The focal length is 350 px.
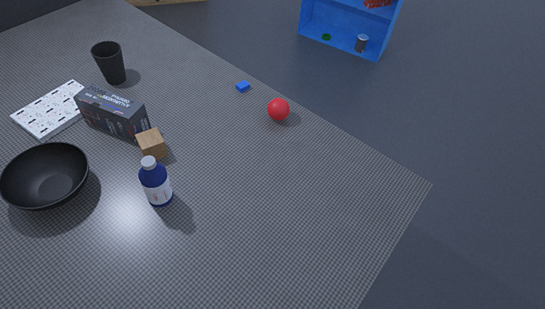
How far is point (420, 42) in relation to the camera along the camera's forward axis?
2.568 metres

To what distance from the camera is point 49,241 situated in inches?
30.54

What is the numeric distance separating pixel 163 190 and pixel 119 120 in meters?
0.253

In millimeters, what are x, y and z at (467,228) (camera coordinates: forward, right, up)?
(1634, 914, -348)

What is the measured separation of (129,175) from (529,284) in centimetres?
166.0

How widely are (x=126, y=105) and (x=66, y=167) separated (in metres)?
0.218

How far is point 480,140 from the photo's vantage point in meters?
1.992

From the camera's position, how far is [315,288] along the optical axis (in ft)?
2.473

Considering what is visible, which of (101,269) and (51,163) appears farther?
(51,163)

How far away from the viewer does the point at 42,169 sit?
2.865 ft

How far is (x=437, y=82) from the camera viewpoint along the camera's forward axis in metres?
2.293

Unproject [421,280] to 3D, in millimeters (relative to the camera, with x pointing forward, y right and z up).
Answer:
(1467, 629, -529)

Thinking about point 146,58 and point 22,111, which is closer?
point 22,111

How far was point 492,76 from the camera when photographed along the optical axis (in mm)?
2373

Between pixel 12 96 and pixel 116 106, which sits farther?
pixel 12 96

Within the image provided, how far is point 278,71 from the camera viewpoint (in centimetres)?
224.5

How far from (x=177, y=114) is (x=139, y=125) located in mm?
132
